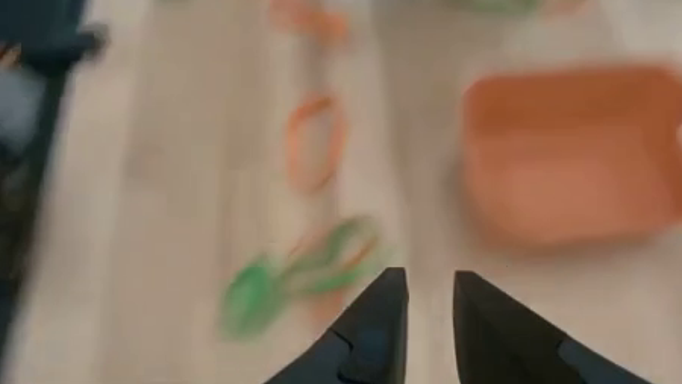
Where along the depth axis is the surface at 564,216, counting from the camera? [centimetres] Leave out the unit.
30.5
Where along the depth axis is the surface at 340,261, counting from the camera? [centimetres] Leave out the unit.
29.8
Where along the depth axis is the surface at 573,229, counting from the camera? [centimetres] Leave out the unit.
30.1
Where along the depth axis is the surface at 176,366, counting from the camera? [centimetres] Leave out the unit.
27.3
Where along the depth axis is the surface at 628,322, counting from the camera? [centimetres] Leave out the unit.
27.6
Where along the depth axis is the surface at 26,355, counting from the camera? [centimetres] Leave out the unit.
27.8
